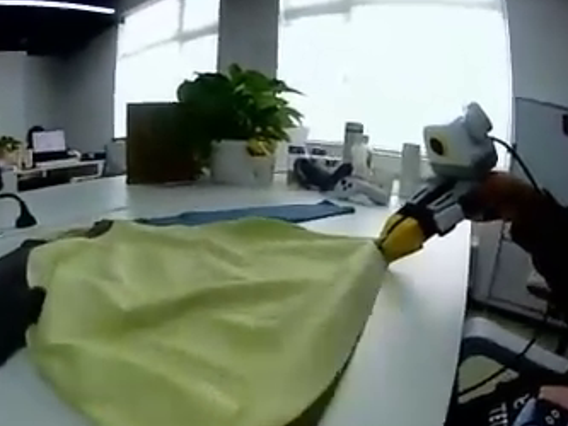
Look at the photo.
In camera coordinates, the spot at pixel x=394, y=104 has a depth of 94.3 inches.
The spot at pixel x=133, y=55 is farther from the camera than the spot at pixel x=164, y=310 by 141.1 inches.
The z-distance from the camera to the spot at pixel x=370, y=367 is 7.5 inches.
A string stretched from the spot at pixel x=139, y=135 to the spot at pixel x=133, y=55 would measure 138.7 inches.
The camera depth at the spot at pixel x=139, y=135 is 39.9 inches.
The camera depth at the spot at pixel x=98, y=149 is 170.4 inches.
